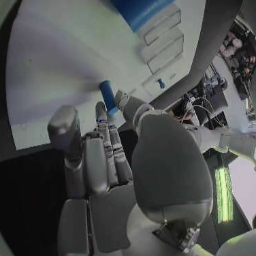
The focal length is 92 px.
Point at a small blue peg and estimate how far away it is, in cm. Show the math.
Position in the image: (108, 97)
Opposite edges: (103, 81), (114, 114)
Apparent size = √((114 − 103)² + (114 − 81)²) = 35 px
Physical size ≈ 4.3 cm
Distance = focal length × physical size ÷ apparent size = 92 × 4.3 ÷ 35 = 11.3 cm
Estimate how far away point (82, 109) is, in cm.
16.0
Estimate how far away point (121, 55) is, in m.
0.110
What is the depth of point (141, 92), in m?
0.240
